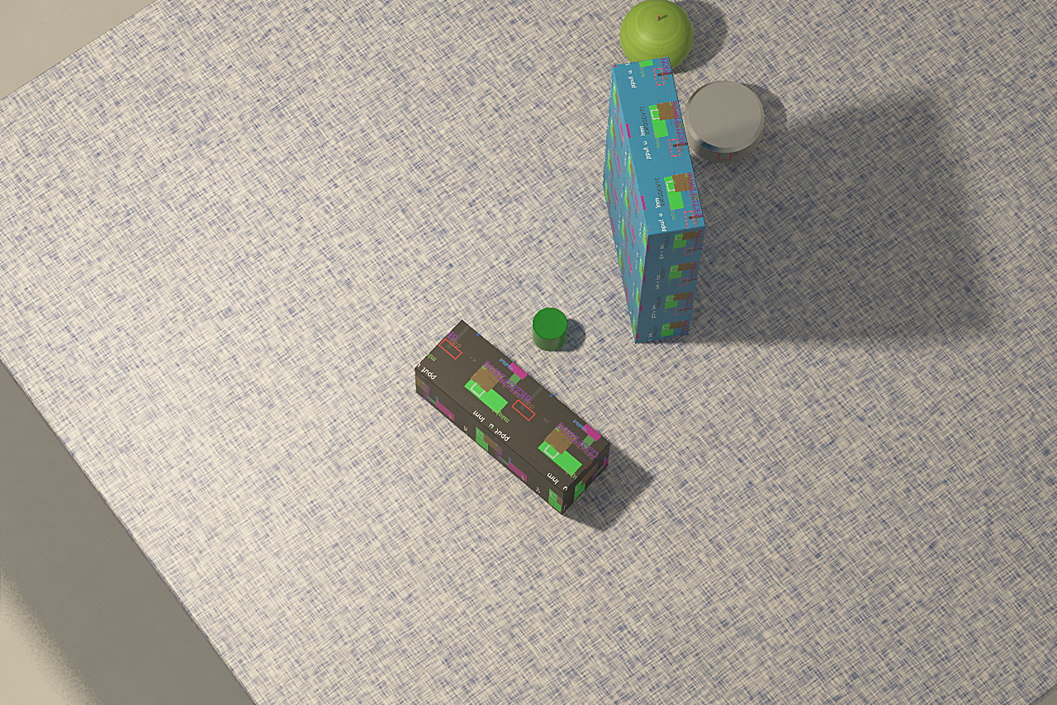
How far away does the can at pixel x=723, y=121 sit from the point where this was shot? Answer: 343 cm
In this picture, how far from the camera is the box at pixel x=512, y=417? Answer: 326 cm
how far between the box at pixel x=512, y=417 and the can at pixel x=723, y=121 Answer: 42 cm
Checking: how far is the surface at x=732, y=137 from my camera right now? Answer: 342 cm
